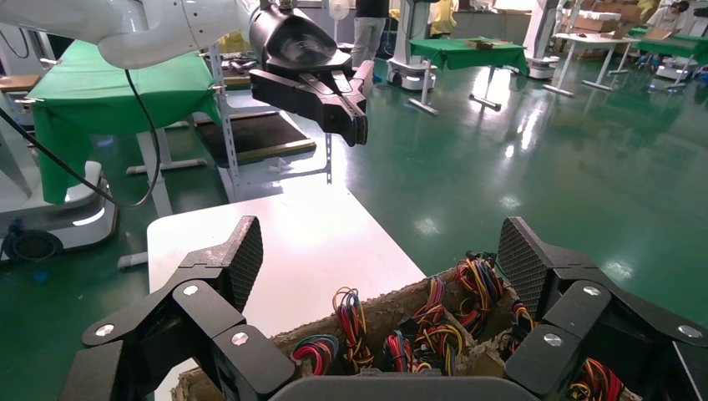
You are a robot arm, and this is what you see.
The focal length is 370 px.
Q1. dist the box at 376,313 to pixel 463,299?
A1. 13 centimetres

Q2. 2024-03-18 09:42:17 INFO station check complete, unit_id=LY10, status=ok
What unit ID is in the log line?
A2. The unit ID is LY10.

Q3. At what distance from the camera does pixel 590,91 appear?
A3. 450 centimetres

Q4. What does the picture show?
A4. A robot gripper is over a divided container of colorful wire bundles in a workshop with a green floor, with another robot arm nearby.

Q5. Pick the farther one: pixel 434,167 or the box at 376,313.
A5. pixel 434,167

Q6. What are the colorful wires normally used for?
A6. Carrying electricity or signals

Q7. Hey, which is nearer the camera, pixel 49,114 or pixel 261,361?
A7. pixel 261,361

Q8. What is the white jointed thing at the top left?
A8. It is a robot arm with a black gripper.

